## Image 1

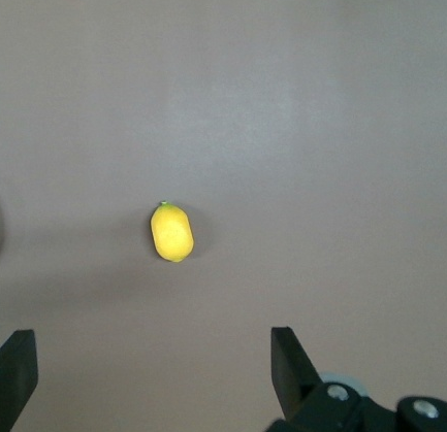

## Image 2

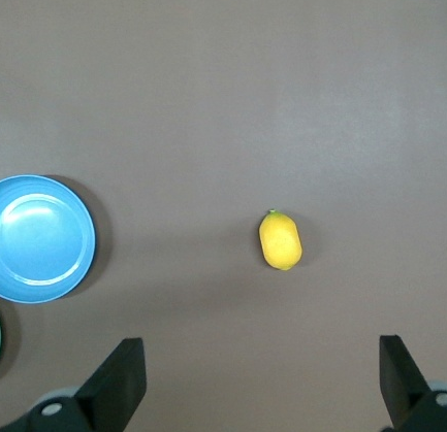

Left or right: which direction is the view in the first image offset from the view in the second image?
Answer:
Right.
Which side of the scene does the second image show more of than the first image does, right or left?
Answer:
Left.
